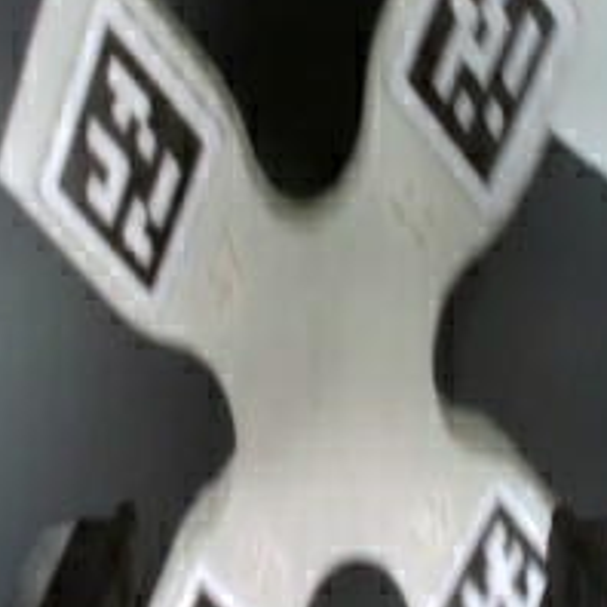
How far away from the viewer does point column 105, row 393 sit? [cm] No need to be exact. 14 centimetres
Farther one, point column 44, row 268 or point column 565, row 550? point column 44, row 268
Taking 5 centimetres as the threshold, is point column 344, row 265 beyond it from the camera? yes
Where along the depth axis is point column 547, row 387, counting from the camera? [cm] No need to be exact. 14 centimetres
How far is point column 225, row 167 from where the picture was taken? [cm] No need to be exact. 9 centimetres
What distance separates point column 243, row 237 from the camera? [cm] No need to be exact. 9 centimetres
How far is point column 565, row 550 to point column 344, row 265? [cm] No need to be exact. 5 centimetres
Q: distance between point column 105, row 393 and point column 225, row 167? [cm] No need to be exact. 7 centimetres
